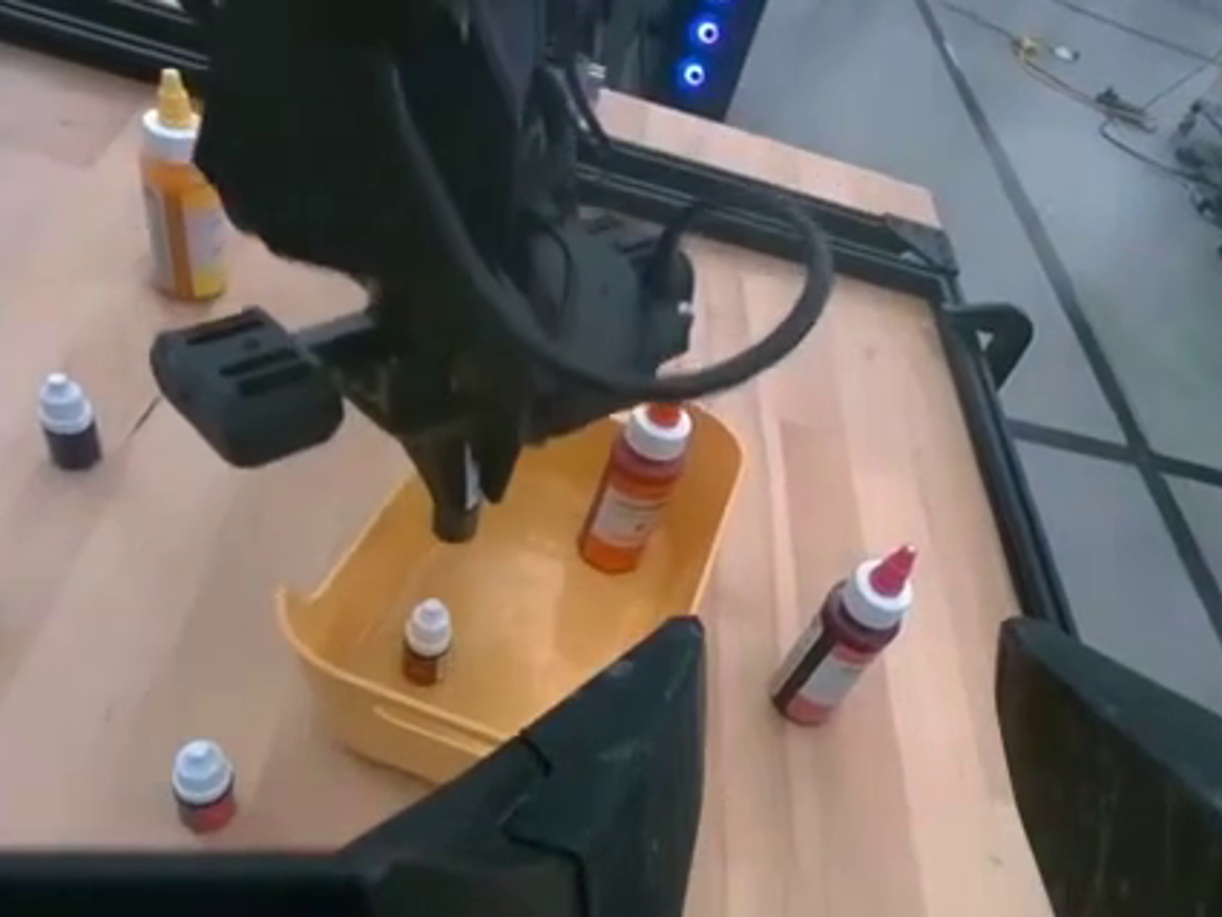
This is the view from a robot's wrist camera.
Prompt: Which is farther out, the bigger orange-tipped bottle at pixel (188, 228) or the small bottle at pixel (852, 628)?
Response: the bigger orange-tipped bottle

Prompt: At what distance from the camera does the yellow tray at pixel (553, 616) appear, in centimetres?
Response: approx. 44.4 centimetres

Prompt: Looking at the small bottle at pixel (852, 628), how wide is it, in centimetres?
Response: approx. 3.1 centimetres

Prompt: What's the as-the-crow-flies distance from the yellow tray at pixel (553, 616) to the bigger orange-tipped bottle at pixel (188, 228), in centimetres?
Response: approx. 27.3 centimetres

